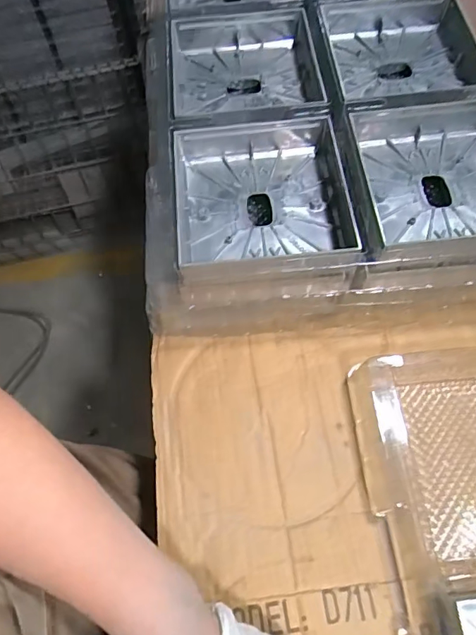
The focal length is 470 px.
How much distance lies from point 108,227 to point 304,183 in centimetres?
96.0

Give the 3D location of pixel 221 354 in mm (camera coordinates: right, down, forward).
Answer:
(-16, 33, 427)

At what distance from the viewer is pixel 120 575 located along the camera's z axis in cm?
26.5

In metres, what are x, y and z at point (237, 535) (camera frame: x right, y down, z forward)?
(-0.001, 0.166, 0.370)

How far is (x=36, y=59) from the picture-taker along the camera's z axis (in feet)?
3.359

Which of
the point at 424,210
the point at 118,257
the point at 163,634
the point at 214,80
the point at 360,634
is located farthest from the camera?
the point at 118,257

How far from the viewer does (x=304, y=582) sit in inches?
13.94

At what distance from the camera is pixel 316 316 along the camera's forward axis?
0.438 metres

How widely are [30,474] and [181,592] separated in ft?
0.362

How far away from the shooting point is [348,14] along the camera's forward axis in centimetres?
49.0

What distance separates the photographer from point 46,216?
1.243m

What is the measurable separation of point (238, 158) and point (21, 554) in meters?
0.340

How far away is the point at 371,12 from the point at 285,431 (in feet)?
1.444

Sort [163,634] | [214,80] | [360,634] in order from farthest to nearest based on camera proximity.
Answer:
[214,80] → [360,634] → [163,634]

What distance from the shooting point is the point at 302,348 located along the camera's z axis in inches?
16.98

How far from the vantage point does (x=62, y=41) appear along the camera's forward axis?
101.3 cm

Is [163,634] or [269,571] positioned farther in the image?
[269,571]

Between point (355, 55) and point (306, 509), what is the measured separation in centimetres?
44.4

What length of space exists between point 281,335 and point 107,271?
954 millimetres

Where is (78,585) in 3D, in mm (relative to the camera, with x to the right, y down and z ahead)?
(-86, 144, 260)

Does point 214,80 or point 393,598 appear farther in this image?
point 214,80

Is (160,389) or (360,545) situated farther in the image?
(160,389)

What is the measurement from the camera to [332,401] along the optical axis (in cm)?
40.7
